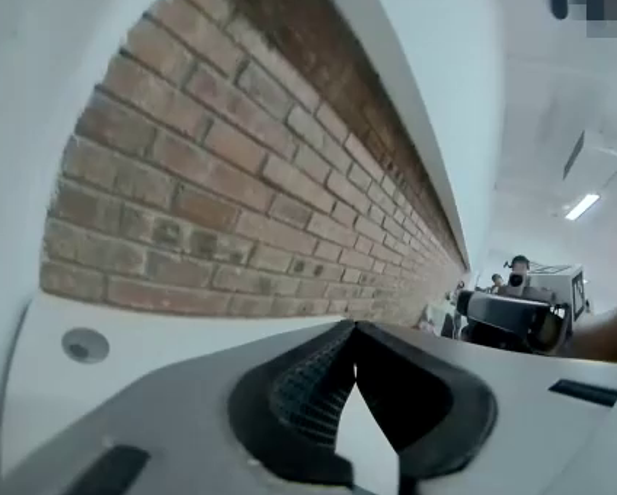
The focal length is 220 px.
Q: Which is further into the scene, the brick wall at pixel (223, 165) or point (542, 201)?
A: Point (542, 201) is farther.
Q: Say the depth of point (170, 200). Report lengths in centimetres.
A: It's 32.9 centimetres away.
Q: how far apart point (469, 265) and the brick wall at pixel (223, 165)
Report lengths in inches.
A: Straight line: 148.9 inches.
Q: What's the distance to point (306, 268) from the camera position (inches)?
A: Roughly 23.7 inches from the viewpoint.
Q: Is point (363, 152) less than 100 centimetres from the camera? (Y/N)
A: Y.
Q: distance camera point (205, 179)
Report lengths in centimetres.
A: 35.2 centimetres, roughly.
